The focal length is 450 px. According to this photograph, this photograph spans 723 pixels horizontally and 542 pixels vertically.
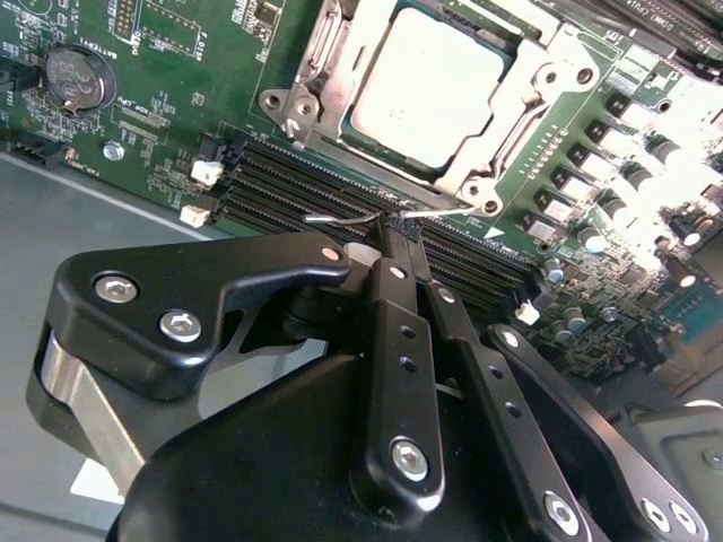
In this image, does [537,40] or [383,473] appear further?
[537,40]

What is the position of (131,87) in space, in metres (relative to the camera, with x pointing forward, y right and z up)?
(0.164, -0.085, 0.067)

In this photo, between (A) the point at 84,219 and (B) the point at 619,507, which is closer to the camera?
(B) the point at 619,507

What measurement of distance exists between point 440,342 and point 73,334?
2.94 inches

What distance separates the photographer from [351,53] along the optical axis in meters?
0.15

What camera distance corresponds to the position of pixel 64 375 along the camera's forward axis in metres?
0.07

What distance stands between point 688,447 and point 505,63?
156 millimetres

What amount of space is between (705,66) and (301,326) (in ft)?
0.50

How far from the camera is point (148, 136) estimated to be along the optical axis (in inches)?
6.86

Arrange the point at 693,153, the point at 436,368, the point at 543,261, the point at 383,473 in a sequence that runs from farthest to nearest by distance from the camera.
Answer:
the point at 543,261
the point at 693,153
the point at 436,368
the point at 383,473

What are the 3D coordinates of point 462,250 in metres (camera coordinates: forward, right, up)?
(0.193, 0.044, 0.008)

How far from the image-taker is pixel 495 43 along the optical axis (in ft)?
0.47

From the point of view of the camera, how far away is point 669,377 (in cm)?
19.7

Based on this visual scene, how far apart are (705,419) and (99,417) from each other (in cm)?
21.0

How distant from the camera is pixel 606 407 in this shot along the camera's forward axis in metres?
0.23

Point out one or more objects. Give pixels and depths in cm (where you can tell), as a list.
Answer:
- cpu (425, 90): 15.0 cm
- thin wire locking lever (337, 220)

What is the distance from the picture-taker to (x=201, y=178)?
163 mm

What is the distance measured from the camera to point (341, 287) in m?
0.11
